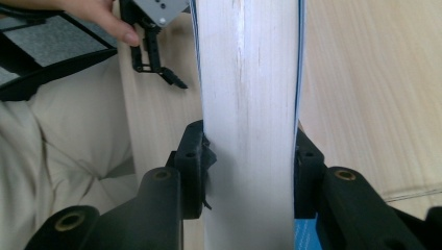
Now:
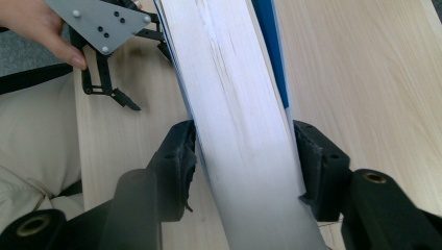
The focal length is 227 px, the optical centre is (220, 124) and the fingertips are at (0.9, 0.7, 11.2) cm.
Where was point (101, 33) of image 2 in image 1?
[158, 4]
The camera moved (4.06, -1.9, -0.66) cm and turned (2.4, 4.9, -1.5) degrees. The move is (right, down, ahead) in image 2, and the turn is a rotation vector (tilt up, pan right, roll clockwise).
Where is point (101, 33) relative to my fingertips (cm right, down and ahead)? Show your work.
Same point in image 1: (158, 4)
Lens distortion: small
With the camera's turn undone = (158, 4) rotated by (-2.4, -4.9, 1.5) degrees = (141, 11)
Parallax in x = 141 − 101 = 40 px
Pixels from centre = 141 − 220 = -79 px
Depth = (focal length × move right − pixels from centre × move ahead) / parallax = (227 × 4.06 − (-79) × (-0.66)) / 40 = (921.62 − 52.14) / 40 = 869.48 / 40 = 21.7 cm
Right of the camera = (x − centre x) × depth / focal length = (101 − 220) × 21.7 / 227 = -11.4 cm
Down from the camera = (y − centre y) × depth / focal length = (33 − 124) × 21.7 / 227 = -8.7 cm
Offset = (right, down, depth) − fingertips = (-11.4, -8.7, 21.7) − (0.9, 0.7, 11.2) = (-12.3, -9.4, 10.5) cm
If I closed now, would that point be between the fingertips? no
